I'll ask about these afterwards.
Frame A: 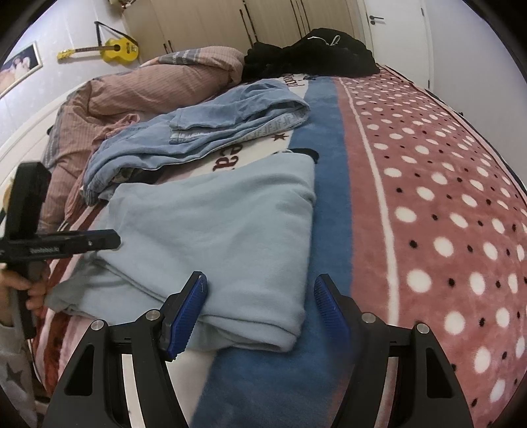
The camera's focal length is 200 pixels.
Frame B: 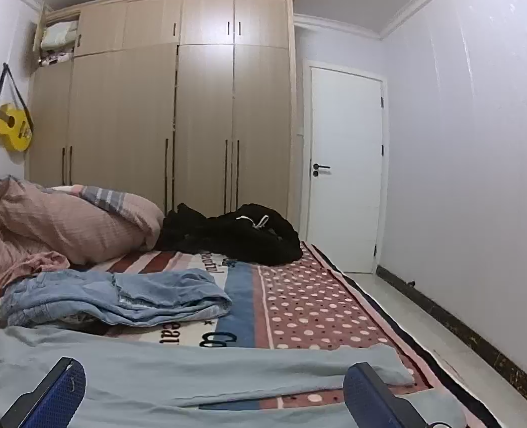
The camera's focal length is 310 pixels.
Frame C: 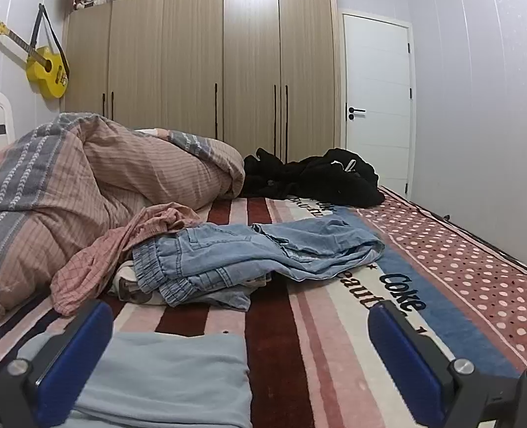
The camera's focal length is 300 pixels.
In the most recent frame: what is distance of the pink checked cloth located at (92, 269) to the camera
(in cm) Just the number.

49

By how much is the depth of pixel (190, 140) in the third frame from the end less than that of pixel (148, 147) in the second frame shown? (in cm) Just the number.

178

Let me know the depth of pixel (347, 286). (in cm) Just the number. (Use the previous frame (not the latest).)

90

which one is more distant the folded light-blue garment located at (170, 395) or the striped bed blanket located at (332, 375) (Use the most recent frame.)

striped bed blanket

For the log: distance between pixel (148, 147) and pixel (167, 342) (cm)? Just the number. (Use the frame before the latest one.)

186

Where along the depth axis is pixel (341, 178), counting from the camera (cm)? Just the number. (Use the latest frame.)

110

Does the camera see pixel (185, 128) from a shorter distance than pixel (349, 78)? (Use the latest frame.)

Yep.

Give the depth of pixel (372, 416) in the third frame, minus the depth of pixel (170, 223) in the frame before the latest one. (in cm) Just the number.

-102

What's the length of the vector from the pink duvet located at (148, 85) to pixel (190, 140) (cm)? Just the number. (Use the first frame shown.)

50

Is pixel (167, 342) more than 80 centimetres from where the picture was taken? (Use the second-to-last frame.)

Nope.

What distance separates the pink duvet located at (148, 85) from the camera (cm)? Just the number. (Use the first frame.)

52

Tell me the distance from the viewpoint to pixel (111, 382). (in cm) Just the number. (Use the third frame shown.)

27

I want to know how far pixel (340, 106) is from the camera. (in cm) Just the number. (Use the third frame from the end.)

32

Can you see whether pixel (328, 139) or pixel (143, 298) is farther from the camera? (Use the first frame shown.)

pixel (328, 139)

